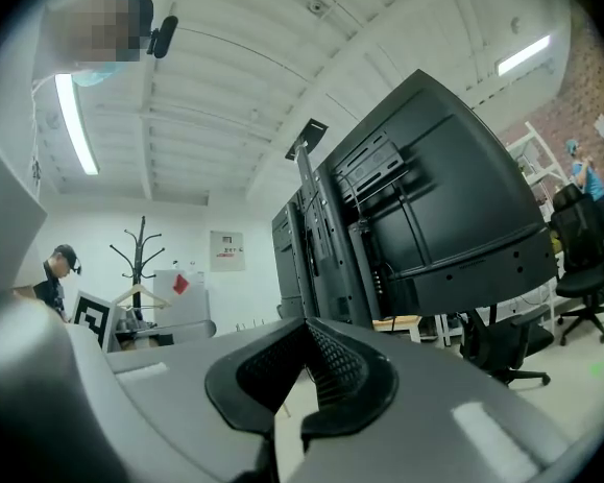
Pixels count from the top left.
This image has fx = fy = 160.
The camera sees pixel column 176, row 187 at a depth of 6.6 feet.
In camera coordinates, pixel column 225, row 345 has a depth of 0.2 feet.
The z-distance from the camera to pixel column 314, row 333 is 0.3 feet.
